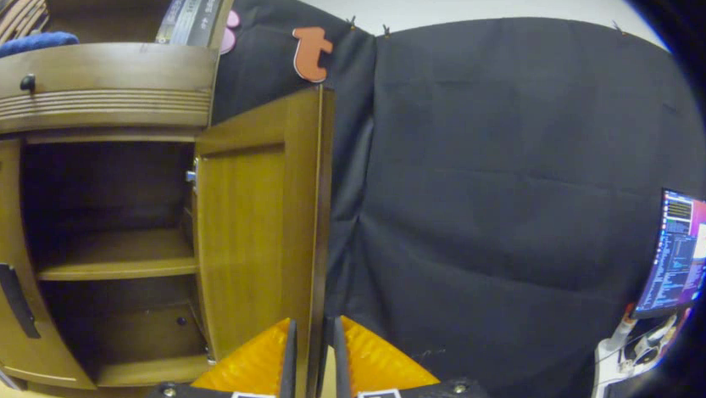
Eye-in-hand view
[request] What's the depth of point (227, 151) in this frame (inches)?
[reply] The camera is 9.0 inches from point (227, 151).
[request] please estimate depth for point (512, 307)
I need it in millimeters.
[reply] 617 millimeters or so.
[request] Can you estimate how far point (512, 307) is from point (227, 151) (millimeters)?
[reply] Straight line: 797 millimeters.
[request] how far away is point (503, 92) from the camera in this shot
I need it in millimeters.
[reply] 672 millimeters or so.
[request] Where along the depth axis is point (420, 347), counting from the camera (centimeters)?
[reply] I'd estimate 80.9 centimeters.
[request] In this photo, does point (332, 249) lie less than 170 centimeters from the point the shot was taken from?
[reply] Yes
